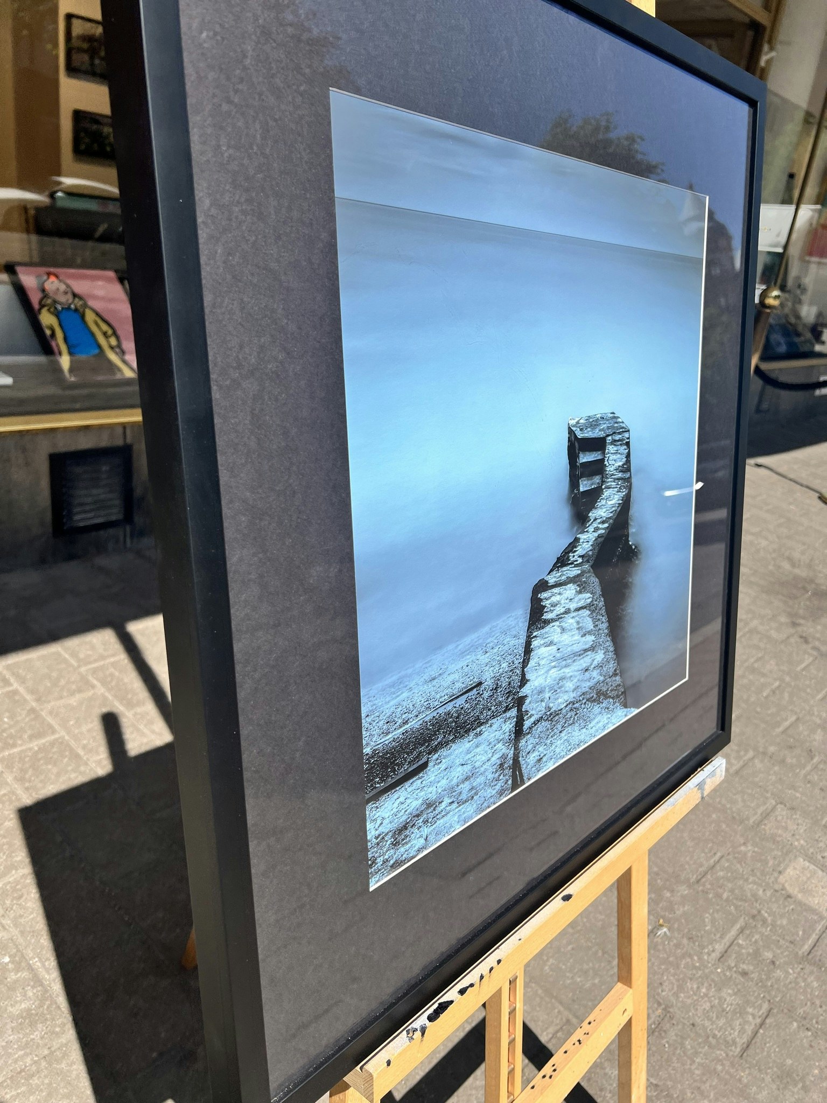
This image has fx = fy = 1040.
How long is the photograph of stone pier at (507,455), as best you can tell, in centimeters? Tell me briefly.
End to end, the photograph of stone pier at (507,455) spans about 46.0 centimeters.
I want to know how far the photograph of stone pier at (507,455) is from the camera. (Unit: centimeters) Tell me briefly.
The photograph of stone pier at (507,455) sits 71.9 centimeters from the camera.
